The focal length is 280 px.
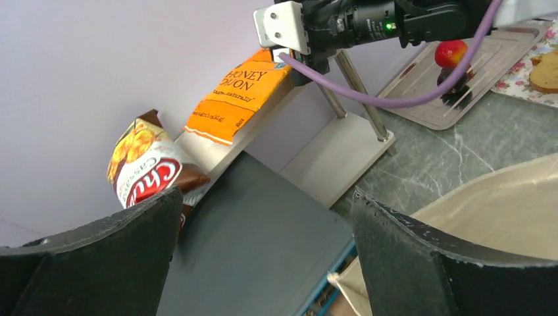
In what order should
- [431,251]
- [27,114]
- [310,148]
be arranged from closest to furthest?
[431,251], [27,114], [310,148]

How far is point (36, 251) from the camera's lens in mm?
62

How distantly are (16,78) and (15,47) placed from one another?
50 millimetres

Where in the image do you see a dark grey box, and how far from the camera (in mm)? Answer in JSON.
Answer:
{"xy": [276, 237], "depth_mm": 360}

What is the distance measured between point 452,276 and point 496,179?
27.3 cm

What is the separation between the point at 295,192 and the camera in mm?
385

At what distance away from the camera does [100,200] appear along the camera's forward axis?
617 millimetres

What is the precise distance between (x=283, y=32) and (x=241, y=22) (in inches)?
13.10

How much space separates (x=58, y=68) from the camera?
1.594 ft

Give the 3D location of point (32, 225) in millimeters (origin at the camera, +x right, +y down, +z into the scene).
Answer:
(-500, 134, 571)

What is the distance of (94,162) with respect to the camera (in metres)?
0.579

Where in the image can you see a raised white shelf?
(217, 148)

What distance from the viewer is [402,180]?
2.158 feet

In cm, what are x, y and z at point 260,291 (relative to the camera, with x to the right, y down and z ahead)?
(-2.0, 15.3, 32.9)

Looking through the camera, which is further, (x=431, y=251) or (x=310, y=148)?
(x=310, y=148)

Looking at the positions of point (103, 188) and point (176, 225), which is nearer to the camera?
point (176, 225)

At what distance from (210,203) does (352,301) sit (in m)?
0.292

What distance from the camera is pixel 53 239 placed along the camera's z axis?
79mm

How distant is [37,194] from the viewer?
553mm
